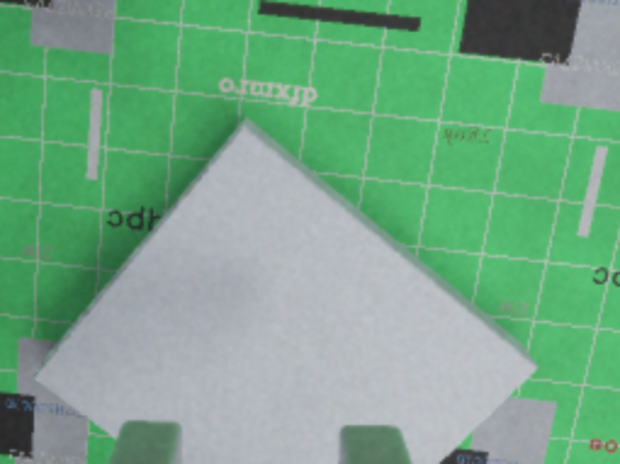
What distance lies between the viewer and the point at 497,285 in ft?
0.921

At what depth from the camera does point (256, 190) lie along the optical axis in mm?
244

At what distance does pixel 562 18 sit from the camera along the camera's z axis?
24.9cm

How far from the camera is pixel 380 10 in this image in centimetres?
24.5

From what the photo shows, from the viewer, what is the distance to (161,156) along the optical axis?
0.849 ft

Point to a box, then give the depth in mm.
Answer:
[280,346], 263 mm

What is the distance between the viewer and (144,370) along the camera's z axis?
265 mm

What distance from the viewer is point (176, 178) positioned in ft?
0.858

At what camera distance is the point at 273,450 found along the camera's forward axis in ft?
0.910
